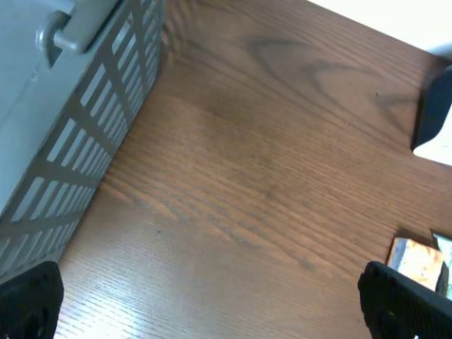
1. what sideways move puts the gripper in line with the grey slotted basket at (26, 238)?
From here, 11.4 centimeters to the left.
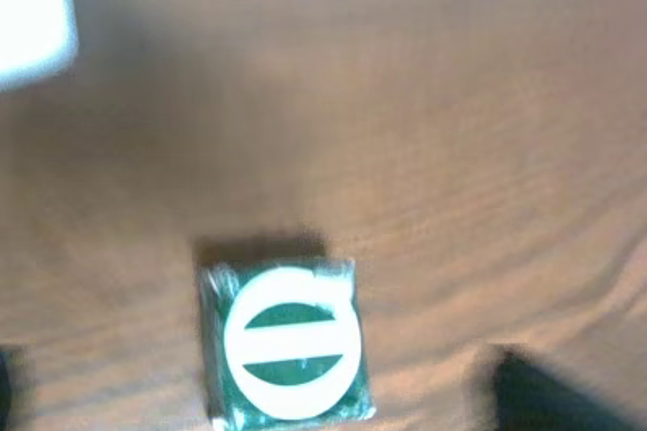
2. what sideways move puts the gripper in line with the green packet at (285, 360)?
From here, 1.5 centimeters to the right.
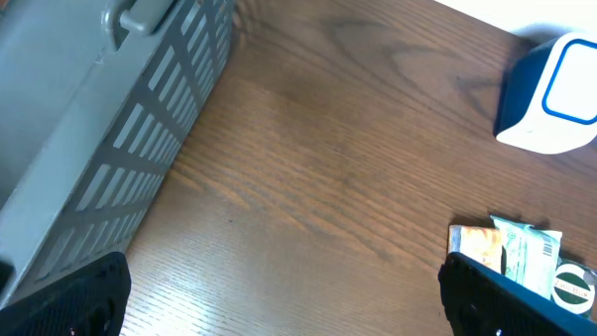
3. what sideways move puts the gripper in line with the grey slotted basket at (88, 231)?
From here, 11.2 centimeters to the left.
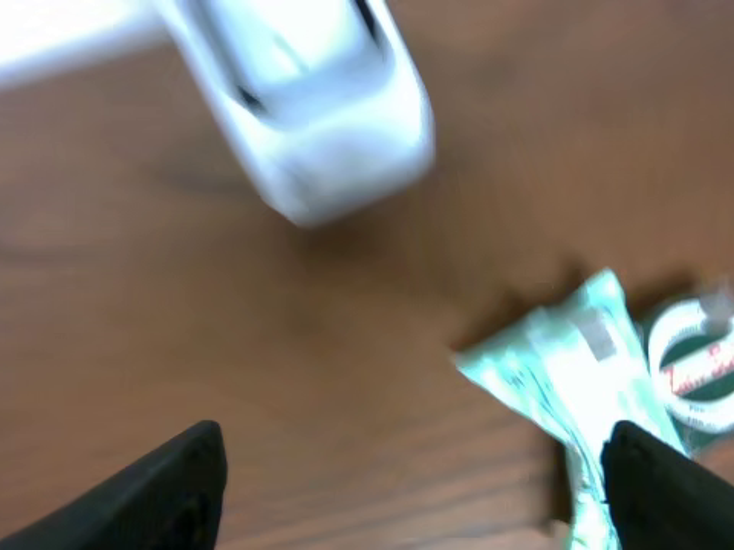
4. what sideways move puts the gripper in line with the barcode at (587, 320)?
From here, 7.4 centimeters to the right.
